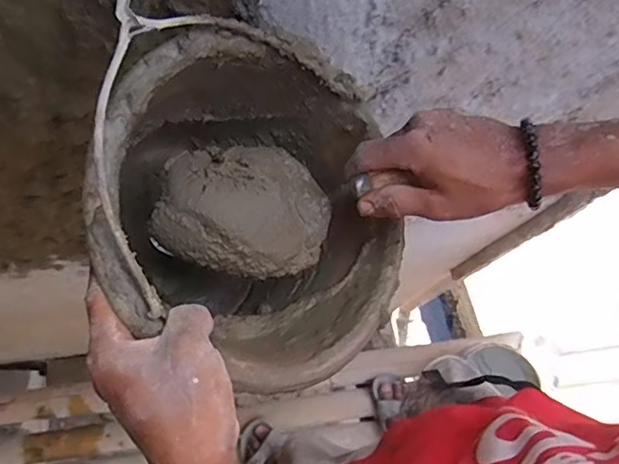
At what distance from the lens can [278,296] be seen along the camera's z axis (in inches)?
19.30

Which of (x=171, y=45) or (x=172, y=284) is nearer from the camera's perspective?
(x=171, y=45)

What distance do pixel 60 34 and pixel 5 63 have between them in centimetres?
7.7

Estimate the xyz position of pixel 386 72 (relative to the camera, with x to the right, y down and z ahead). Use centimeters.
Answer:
(8.7, -18.3, 62.9)

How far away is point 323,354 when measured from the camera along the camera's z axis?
0.401 m

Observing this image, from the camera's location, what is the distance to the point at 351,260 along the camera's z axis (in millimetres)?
472

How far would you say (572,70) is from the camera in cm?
69.7

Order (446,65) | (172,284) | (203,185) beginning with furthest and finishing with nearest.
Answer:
(446,65), (172,284), (203,185)

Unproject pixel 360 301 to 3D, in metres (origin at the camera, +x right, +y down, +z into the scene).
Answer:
(0.039, 0.053, 0.442)

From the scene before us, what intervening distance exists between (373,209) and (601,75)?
0.506 meters

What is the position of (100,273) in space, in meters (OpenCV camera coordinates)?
(-0.118, 0.023, 0.312)

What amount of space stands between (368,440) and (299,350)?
0.997 m

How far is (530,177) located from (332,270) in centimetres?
18.1

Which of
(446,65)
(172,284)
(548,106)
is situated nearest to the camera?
(172,284)

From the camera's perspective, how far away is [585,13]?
58.4 cm

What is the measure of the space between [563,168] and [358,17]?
0.232 metres

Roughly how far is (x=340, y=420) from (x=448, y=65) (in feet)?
3.189

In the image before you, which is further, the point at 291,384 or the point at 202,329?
the point at 291,384

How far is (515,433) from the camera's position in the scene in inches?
14.41

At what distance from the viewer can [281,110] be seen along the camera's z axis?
1.511ft

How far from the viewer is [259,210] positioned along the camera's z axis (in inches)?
15.86

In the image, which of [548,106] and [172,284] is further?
[548,106]

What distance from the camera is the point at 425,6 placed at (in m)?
0.527
